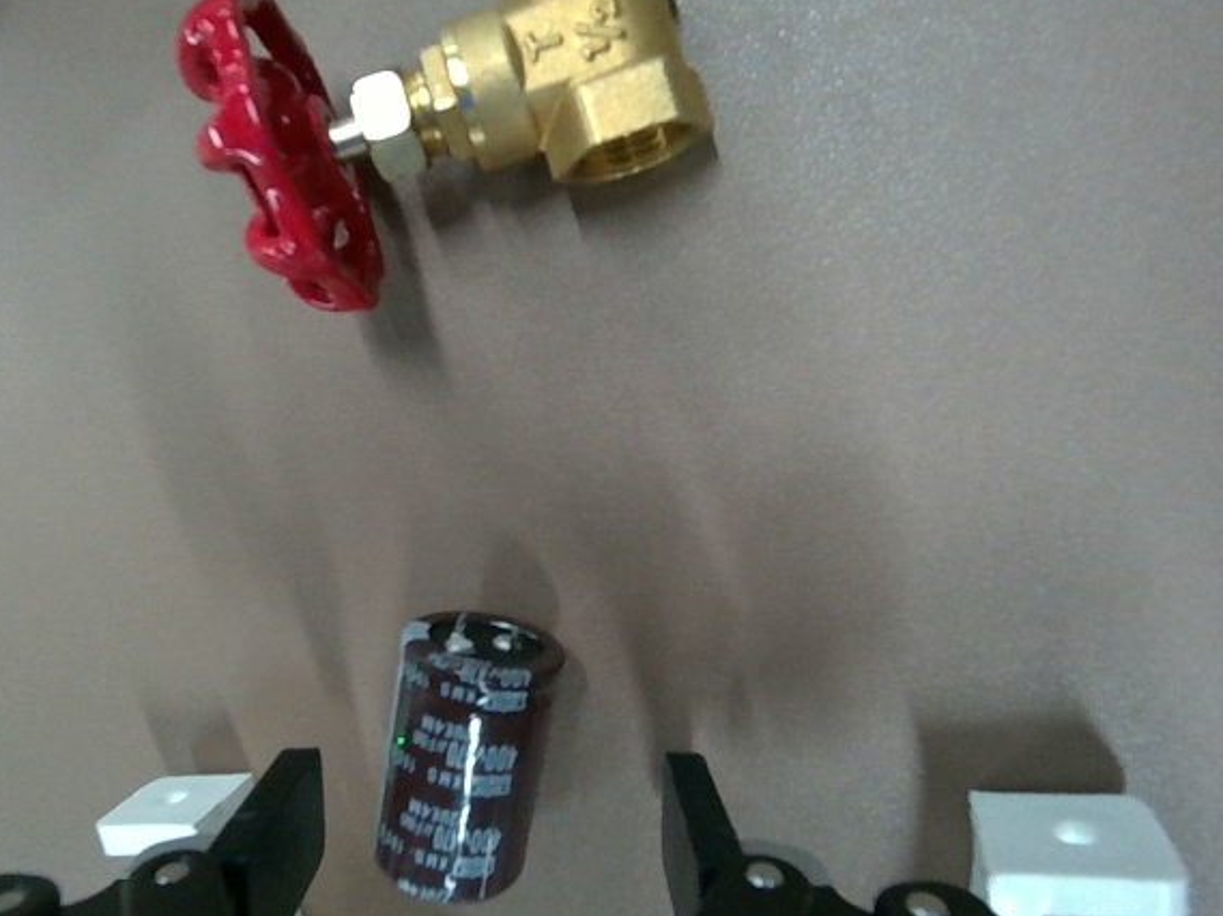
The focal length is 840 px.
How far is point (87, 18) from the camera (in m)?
0.17
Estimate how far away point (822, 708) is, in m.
0.15
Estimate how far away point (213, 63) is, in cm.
11.9
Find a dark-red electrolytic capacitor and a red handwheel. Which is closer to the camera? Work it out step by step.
Dark-red electrolytic capacitor: pixel (471, 764), depth ≈ 14.6 cm
Red handwheel: pixel (289, 166), depth ≈ 12.2 cm
Comparison: 12.2 < 14.6
Answer: red handwheel
